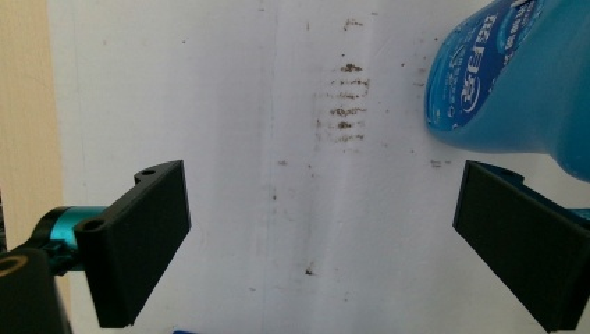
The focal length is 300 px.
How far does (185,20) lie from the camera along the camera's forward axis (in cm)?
24.9

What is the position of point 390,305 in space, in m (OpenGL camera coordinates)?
(0.086, -0.125, -0.272)

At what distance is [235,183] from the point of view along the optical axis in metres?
0.268

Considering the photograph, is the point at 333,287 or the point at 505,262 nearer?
the point at 505,262

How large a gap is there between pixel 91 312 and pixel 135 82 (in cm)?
24.3

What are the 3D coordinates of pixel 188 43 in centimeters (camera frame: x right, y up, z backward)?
(-8.9, 10.3, -25.2)

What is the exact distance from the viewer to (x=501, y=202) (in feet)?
0.271

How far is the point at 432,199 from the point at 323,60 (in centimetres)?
14.5

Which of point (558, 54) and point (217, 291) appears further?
point (217, 291)

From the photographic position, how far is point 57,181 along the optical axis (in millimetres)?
290

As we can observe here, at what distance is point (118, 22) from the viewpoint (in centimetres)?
25.5

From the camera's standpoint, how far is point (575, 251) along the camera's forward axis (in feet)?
0.199

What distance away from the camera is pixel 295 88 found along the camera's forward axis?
24.8 centimetres

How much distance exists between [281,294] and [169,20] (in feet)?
0.855

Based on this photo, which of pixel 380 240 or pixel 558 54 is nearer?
pixel 558 54

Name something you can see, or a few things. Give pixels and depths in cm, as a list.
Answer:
- blue bottle (516, 77): 12.2 cm

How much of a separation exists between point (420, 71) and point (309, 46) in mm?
89

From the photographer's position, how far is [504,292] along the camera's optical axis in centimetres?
25.7
